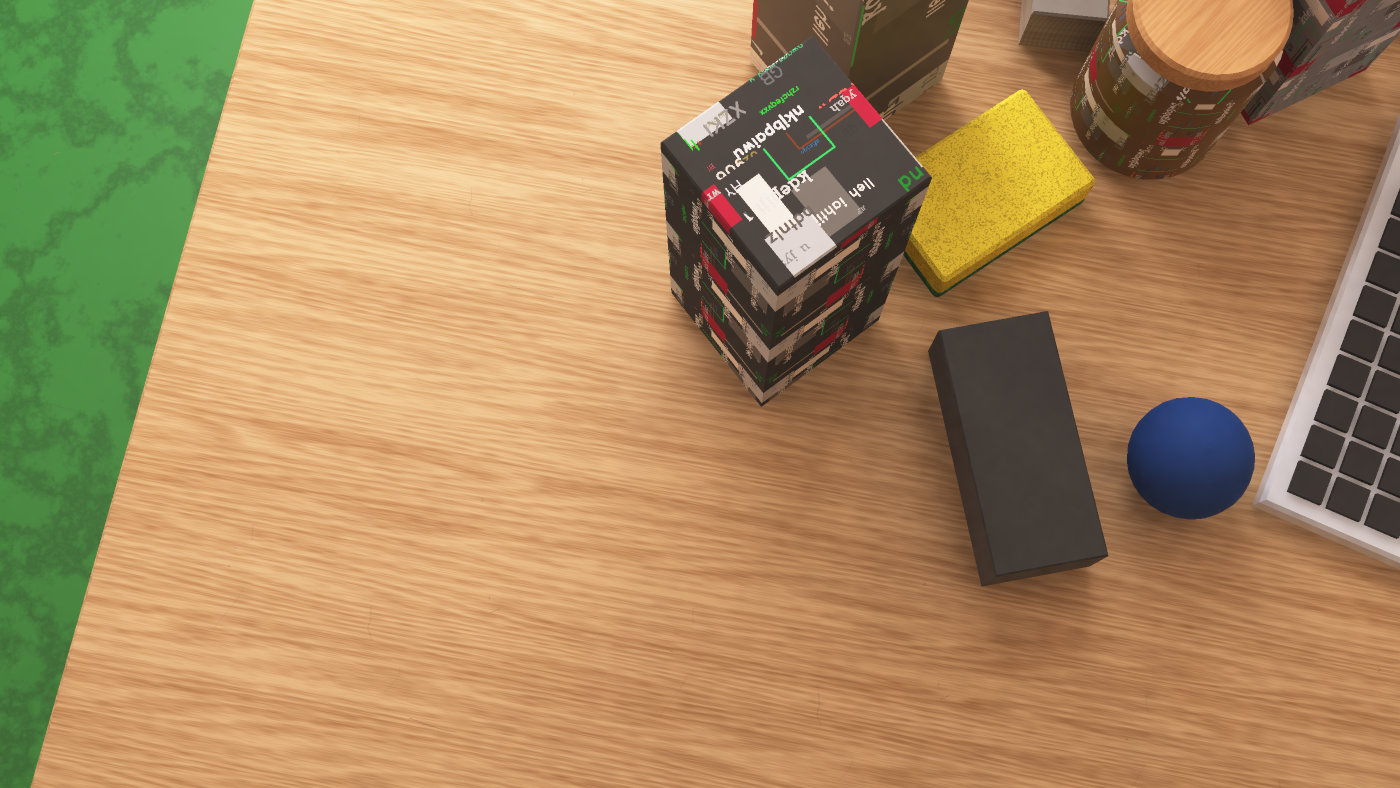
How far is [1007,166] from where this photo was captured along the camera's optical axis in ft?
2.495

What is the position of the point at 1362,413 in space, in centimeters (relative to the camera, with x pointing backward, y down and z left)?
(-74.1, 0.9, -31.4)

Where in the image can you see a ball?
(1190, 458)

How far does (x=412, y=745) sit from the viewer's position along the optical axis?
2.373 ft

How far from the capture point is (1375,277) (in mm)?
757

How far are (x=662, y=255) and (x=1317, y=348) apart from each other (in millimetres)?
321

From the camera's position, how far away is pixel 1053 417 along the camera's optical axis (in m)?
0.720

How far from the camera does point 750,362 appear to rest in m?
0.712

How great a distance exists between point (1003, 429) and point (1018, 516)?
1.60 inches

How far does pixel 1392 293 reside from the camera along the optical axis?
29.86 inches

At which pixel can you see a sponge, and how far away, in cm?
(992, 191), 75.8 cm

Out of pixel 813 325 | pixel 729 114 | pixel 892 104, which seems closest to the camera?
pixel 729 114

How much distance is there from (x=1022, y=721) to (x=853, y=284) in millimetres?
226

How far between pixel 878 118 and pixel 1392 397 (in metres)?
0.320

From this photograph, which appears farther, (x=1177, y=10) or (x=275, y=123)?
(x=275, y=123)

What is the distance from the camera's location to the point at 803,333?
0.676 m

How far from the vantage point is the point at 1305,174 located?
78.8cm

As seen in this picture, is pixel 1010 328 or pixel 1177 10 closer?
pixel 1177 10

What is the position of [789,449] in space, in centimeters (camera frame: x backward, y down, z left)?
(-75.6, 2.7, -4.3)
